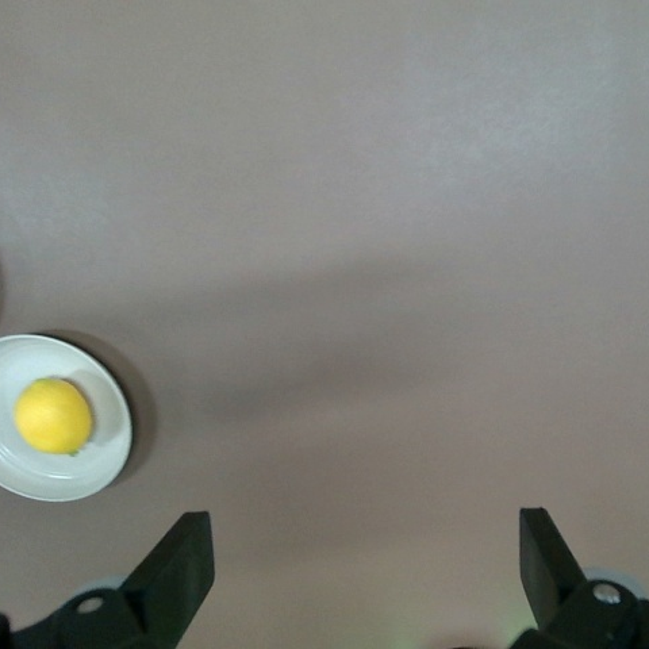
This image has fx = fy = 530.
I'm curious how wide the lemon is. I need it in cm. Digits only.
7.9
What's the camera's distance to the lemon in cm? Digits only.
52.3
